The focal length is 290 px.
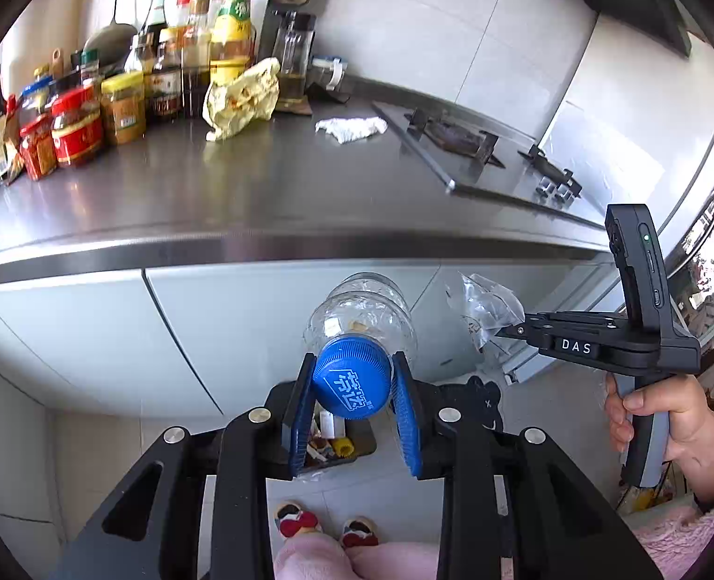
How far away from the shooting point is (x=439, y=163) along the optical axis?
1.373 ft

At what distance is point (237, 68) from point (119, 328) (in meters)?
0.44

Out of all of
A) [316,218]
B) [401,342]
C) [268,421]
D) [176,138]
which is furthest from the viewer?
[176,138]

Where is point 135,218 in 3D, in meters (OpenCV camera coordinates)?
(-0.212, -0.068, 0.209)

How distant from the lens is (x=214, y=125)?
1.027 feet

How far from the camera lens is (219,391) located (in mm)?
581

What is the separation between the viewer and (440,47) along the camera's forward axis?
0.58 meters

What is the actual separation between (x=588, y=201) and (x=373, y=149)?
2.789 feet

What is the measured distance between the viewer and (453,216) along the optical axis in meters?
0.34

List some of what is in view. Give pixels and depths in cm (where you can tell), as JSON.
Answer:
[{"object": "crushed clear plastic bottle", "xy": [362, 311]}, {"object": "yellow wrapper", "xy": [243, 98], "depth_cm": 32.6}, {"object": "crumpled white tissue", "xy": [350, 128], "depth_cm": 42.5}, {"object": "bench", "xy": [262, 184], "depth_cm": 28.1}, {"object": "stove", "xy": [453, 135], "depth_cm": 50.4}, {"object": "sauce jars", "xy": [77, 126]}]

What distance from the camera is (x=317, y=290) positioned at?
35.8cm

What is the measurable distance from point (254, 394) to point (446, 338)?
48.1cm

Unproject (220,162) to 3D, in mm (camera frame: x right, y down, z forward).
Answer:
(-164, -153, 294)

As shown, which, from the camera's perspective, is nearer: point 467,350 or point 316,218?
point 316,218

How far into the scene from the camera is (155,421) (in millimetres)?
718

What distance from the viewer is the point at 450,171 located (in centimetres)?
40.6

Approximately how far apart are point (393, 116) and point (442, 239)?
0.39 metres

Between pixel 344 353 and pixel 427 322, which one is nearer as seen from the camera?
pixel 344 353
